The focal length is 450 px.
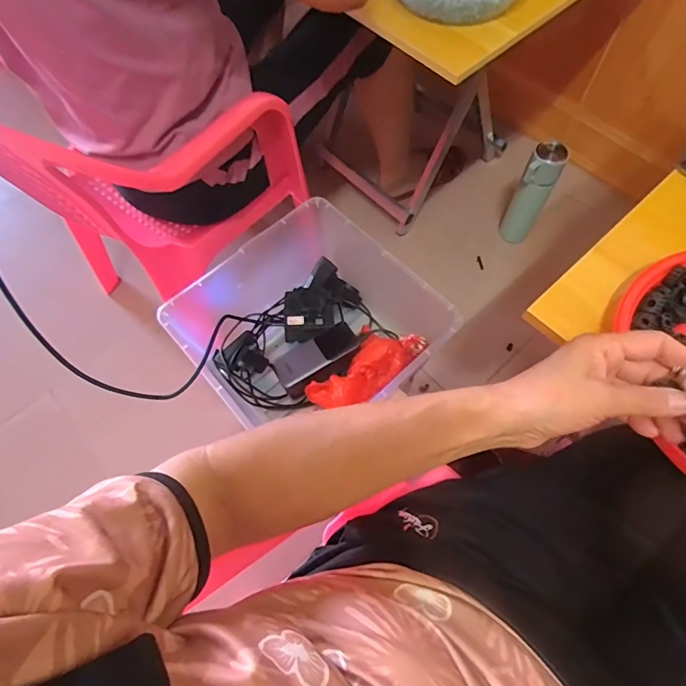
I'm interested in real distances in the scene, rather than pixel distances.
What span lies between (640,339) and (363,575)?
0.866 ft

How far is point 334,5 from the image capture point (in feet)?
1.612

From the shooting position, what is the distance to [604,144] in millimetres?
1109

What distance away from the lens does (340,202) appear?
1200mm

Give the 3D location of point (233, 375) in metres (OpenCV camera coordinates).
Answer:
(-0.171, 0.051, 0.703)

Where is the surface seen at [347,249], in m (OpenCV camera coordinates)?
(0.007, -0.151, 0.728)

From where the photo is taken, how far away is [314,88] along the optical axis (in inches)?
26.47

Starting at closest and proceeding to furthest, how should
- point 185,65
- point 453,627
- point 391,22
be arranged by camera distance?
point 453,627
point 185,65
point 391,22

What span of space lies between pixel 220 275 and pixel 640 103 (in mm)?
1002

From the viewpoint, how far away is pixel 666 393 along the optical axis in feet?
0.975

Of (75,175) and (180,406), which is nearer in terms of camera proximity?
(75,175)

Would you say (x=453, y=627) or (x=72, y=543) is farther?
(x=453, y=627)

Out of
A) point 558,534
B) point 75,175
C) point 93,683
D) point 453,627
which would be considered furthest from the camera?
point 75,175

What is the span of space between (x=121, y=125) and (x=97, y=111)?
1.28 inches

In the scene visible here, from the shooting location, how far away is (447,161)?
110.9 cm

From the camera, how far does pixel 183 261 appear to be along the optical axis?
0.732 metres

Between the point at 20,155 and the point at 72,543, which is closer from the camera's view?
the point at 72,543

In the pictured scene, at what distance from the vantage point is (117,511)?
248 mm

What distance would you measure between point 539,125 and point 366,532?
116.0 cm

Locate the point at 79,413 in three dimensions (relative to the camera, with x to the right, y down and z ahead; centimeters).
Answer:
(-59.2, 15.8, 100.9)

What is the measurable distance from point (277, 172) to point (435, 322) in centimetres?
36.2

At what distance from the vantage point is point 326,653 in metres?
0.271

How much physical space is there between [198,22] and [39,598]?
1.915 ft
